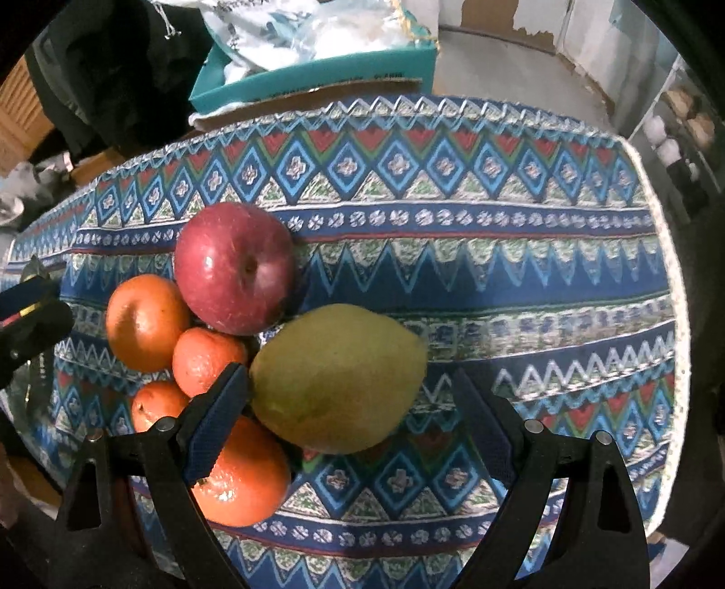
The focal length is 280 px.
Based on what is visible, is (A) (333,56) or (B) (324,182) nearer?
(B) (324,182)

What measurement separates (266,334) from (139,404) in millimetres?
96

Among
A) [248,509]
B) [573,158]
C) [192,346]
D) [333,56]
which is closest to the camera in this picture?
[248,509]

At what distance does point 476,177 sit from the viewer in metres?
0.17

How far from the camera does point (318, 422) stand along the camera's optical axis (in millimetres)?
101

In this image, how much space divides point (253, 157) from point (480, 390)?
0.673 ft

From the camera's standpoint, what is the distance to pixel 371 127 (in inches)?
7.09

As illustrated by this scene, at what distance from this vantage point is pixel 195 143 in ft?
0.63

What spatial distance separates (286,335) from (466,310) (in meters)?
0.11

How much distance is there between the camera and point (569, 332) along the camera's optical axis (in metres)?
0.14

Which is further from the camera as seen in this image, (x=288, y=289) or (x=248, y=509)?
(x=288, y=289)

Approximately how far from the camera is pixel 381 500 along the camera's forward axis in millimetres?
131

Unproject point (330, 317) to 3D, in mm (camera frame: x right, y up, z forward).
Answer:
(-9, -11, 122)

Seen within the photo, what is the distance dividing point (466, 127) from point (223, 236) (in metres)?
0.19

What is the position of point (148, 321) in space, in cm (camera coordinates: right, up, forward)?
(-11.5, -1.6, 12.9)

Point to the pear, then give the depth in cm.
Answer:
[335, 376], 10.4 cm

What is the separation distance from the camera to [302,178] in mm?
184

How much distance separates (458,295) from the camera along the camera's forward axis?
0.534ft
